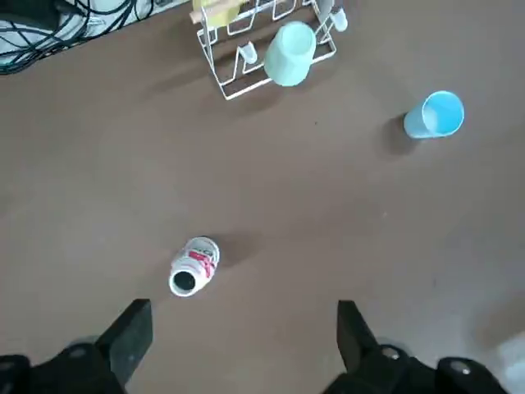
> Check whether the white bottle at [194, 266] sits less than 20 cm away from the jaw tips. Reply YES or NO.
NO.
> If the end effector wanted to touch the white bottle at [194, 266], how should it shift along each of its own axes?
Left: 8.8 cm, then down: 6.7 cm, then forward: 25.2 cm.
